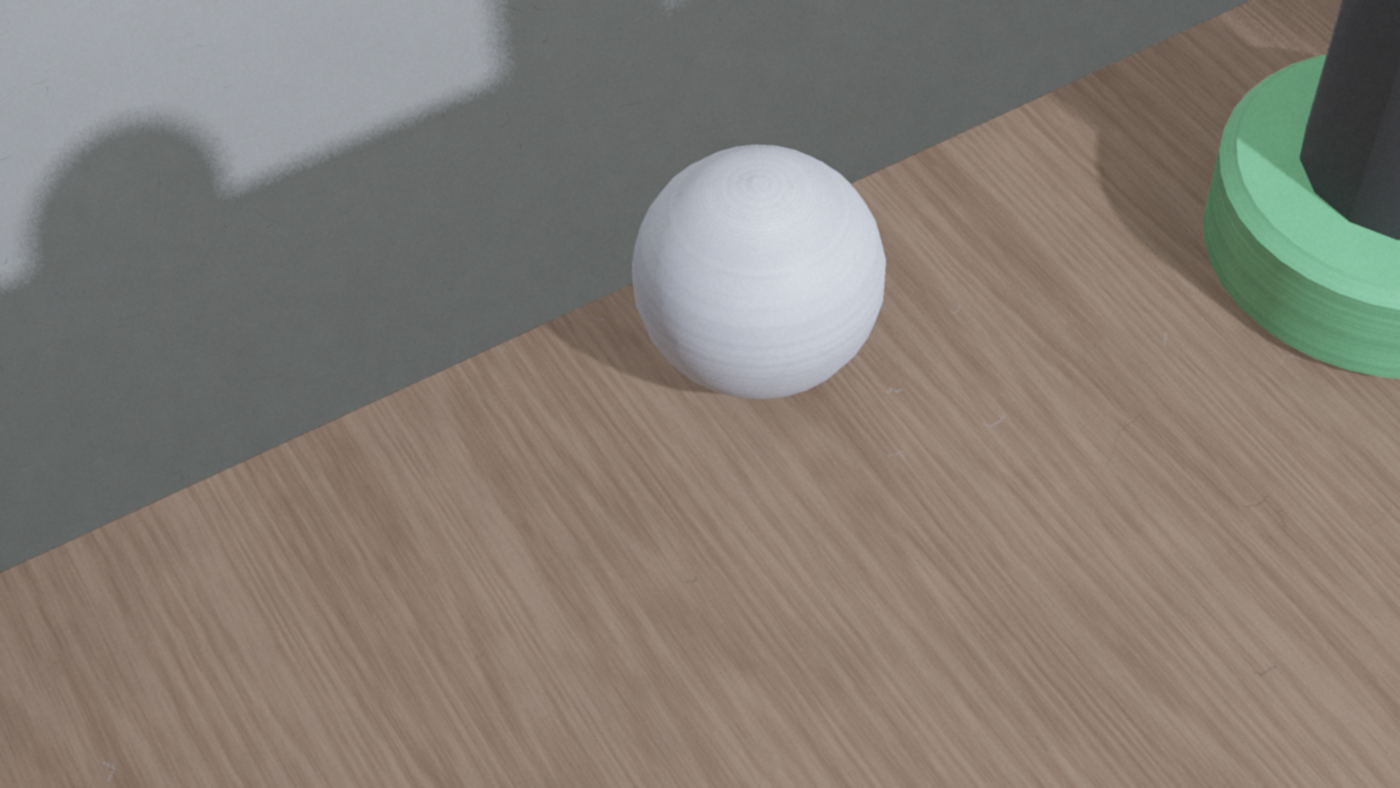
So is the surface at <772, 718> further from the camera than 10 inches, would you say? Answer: Yep.
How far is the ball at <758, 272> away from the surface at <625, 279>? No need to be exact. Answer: 25 inches.
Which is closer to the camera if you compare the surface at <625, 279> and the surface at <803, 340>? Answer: The surface at <803, 340>.
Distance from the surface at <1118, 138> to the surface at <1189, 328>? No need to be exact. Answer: 3 inches.
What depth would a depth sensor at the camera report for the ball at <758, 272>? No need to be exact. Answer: 21 inches.
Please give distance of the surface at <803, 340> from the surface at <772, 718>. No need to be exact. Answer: 4 inches.
